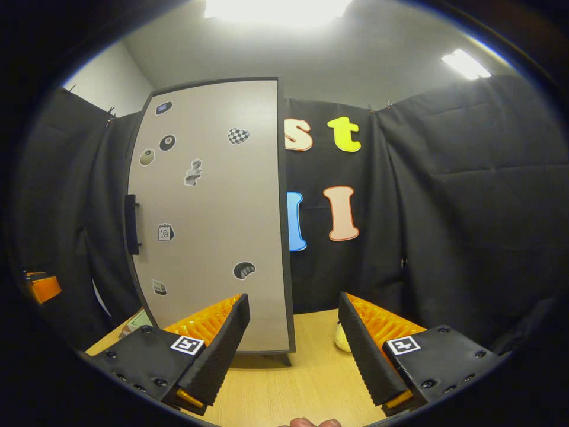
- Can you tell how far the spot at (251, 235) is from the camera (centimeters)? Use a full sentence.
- The distance from the camera to the spot at (251, 235) is 37.4 centimeters.
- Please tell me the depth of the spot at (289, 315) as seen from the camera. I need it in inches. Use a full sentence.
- Seen from the camera, the spot at (289, 315) lies at a depth of 15.4 inches.
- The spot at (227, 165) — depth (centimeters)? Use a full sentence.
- Looking through the camera, the spot at (227, 165) is about 36.6 centimeters away.
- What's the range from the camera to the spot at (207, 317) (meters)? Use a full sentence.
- The spot at (207, 317) is at a depth of 0.101 meters.
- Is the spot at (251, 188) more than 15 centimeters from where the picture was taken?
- yes
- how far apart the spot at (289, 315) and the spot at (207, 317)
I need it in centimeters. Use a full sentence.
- Going straight from the spot at (289, 315) to the spot at (207, 317) covers 35.7 centimeters.
